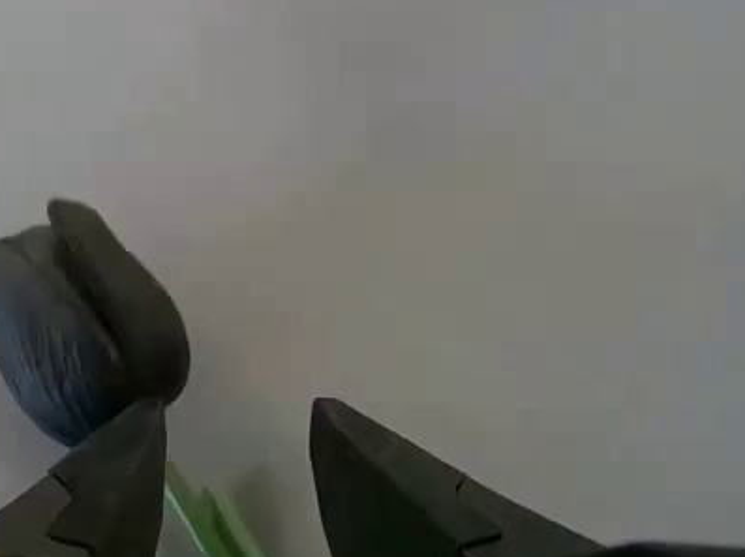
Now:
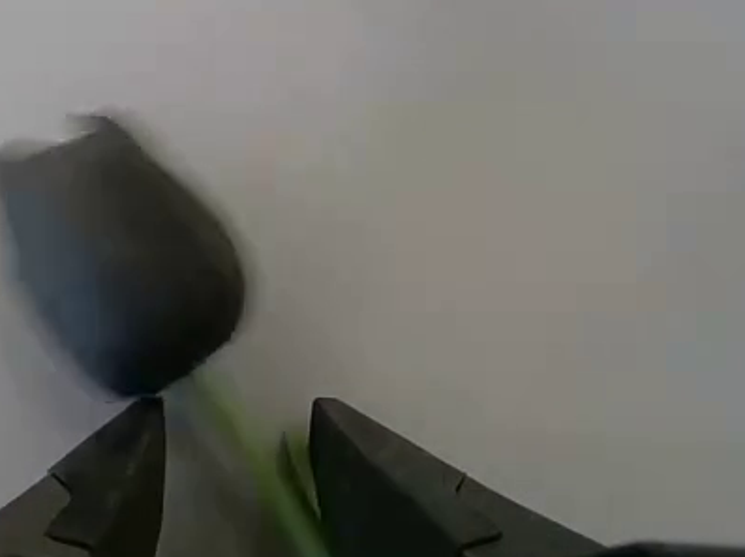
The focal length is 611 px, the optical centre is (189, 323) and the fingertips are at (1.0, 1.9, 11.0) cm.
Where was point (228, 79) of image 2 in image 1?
[167, 170]
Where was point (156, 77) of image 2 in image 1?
[104, 169]
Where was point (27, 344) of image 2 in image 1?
out of view
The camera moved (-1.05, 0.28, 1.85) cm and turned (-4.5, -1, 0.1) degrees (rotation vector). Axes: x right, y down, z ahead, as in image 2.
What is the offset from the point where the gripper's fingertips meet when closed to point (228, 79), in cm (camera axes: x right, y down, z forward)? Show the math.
In image 1: (167, 170)
Lens distortion: small
With the camera's turn undone = (167, 170) rotated by (4.5, 1, -0.1) degrees = (177, 118)
Parallax in x = 177 - 228 = -51 px
Pixels from centre = 177 - 189 = -12 px
Depth = (focal length * move right - pixels from centre * move ahead) / parallax = (611 * (-1.05) - (-12) * 1.85) / (-51) = (-641.55 - (-22.2)) / (-51) = -619.35 / (-51) = 12.1 cm
Right of the camera = (x - centre x) * depth / focal length = (228 - 189) * 12.1 / 611 = 0.8 cm
Down from the camera = (y - centre y) * depth / focal length = (79 - 323) * 12.1 / 611 = -4.8 cm
From the fingertips = (right, down, depth) - fingertips = (0.8, -4.8, 12.1) - (1.0, 1.9, 11.0) = (-0.2, -6.7, 1.1) cm
If I closed now, would that point be between the fingertips? no
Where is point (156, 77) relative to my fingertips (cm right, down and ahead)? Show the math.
In image 1: (104, 169)
Lens distortion: small
With the camera's turn undone = (104, 169) rotated by (4.5, 1, -0.1) degrees = (113, 117)
Parallax in x = 113 - 156 = -43 px
Pixels from centre = 113 - 189 = -76 px
Depth = (focal length * move right - pixels from centre * move ahead) / parallax = (611 * (-1.05) - (-76) * 1.85) / (-43) = (-641.55 - (-140.6)) / (-43) = -500.95 / (-43) = 11.7 cm
Right of the camera = (x - centre x) * depth / focal length = (156 - 189) * 11.7 / 611 = -0.6 cm
Down from the camera = (y - centre y) * depth / focal length = (77 - 323) * 11.7 / 611 = -4.7 cm
From the fingertips = (right, down, depth) - fingertips = (-0.6, -4.7, 11.7) - (1.0, 1.9, 11.0) = (-1.6, -6.6, 0.7) cm
If I closed now, would that point be between the fingertips? no
